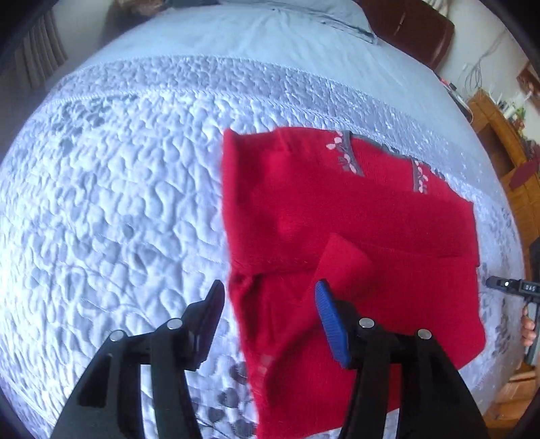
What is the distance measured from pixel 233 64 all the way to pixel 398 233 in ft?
1.332

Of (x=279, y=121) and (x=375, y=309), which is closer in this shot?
(x=375, y=309)

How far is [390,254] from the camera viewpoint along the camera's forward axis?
207 millimetres

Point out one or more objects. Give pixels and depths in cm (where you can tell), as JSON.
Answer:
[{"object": "red knitted sweater", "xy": [354, 229], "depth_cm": 21.5}, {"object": "dark headboard", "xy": [411, 27]}]

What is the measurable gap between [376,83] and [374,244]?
0.501 m

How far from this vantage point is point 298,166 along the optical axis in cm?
22.9

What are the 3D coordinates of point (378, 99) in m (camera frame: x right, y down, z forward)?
(0.259, -0.311, 0.372)

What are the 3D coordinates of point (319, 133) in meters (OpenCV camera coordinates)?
(0.069, -0.136, 0.264)

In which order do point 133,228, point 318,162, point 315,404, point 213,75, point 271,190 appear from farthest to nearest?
point 213,75 > point 318,162 > point 271,190 > point 133,228 > point 315,404

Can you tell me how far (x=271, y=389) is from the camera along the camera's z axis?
128 millimetres

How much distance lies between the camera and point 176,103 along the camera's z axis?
0.759 feet

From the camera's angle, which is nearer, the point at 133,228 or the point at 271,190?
the point at 133,228

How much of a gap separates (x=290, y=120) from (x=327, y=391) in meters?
0.324

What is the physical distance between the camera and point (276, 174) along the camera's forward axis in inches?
8.51

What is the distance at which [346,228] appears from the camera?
21.3 cm

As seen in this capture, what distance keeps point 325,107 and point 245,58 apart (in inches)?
8.03

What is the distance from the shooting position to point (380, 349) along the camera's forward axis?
0.059 m

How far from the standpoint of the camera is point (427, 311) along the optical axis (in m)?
0.189
